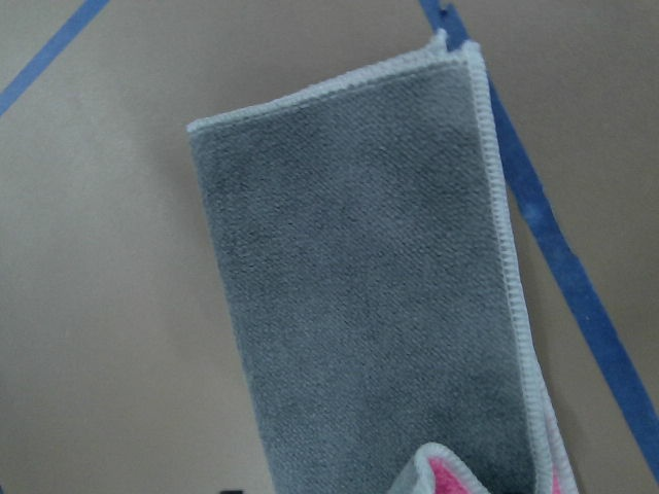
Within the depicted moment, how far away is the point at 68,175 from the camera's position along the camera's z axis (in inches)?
10.42

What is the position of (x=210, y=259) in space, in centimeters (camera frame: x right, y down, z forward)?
(-5.8, 0.7, 23.2)

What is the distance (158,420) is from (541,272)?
0.21 meters

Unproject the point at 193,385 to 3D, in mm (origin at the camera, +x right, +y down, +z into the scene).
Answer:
(-72, 73, 249)

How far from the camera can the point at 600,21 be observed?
154mm

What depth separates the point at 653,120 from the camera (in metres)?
0.15

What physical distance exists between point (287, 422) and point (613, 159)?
0.17 meters

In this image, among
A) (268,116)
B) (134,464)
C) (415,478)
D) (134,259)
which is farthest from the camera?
(134,464)

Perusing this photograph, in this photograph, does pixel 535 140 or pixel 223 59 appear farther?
pixel 223 59

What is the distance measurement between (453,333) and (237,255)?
99 millimetres

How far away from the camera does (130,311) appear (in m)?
0.26

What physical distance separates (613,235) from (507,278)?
3.7 cm

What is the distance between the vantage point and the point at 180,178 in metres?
0.23

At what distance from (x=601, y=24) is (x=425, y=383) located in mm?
141

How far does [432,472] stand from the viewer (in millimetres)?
166

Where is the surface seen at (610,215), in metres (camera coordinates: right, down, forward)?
(0.095, -0.010, 0.161)

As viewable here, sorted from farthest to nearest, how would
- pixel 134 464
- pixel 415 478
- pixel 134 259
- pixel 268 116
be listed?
pixel 134 464 → pixel 134 259 → pixel 268 116 → pixel 415 478

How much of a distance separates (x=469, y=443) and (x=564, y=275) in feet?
0.24

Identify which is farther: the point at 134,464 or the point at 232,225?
the point at 134,464

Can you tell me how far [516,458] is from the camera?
178 millimetres

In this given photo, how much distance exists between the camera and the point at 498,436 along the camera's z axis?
180 mm

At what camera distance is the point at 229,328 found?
233 millimetres

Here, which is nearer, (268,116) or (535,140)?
(535,140)
